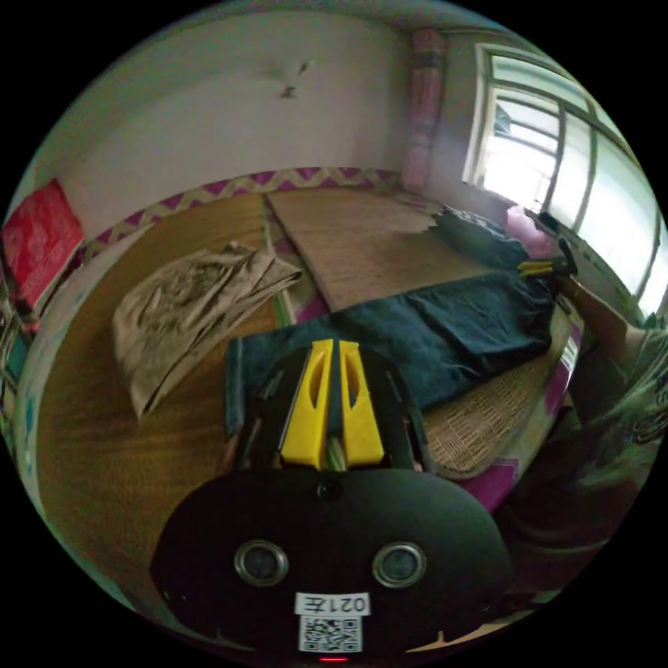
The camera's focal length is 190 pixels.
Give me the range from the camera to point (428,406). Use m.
0.271 meters
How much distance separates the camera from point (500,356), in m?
0.324 meters
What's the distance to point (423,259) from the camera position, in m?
0.577 meters
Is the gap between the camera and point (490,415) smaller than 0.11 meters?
No
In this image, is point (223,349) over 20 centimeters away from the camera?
Yes
